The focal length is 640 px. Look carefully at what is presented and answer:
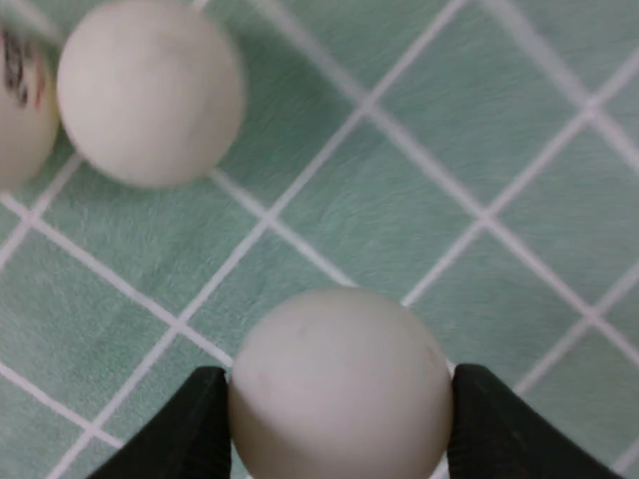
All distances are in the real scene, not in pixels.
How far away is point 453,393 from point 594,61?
0.355 feet

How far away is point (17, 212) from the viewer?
167 mm

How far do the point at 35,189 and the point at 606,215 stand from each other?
0.516ft

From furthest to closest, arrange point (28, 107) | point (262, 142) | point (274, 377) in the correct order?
point (262, 142), point (28, 107), point (274, 377)

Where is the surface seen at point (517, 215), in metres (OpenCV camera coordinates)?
(0.056, -0.007, 0.183)

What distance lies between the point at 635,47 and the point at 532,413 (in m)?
0.12

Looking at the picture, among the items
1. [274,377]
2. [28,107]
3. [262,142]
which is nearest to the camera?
[274,377]

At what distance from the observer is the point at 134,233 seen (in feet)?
0.56

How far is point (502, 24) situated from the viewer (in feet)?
0.54

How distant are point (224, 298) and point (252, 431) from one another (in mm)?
83

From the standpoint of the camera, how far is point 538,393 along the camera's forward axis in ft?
0.66

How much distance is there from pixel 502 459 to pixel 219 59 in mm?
91

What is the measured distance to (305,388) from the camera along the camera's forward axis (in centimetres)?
9.6

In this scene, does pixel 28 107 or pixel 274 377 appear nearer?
pixel 274 377

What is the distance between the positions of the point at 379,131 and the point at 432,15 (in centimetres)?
3.1

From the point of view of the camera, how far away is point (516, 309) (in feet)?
0.63

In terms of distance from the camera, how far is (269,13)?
6.24 inches

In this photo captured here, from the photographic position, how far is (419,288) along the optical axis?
0.612 ft

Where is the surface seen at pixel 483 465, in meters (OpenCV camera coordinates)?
(0.024, 0.034, 0.096)

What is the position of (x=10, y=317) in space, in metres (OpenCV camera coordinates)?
(-0.084, 0.021, 0.175)

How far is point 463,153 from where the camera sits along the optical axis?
176 millimetres

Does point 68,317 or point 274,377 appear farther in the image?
point 68,317

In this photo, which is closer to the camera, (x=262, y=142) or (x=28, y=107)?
(x=28, y=107)
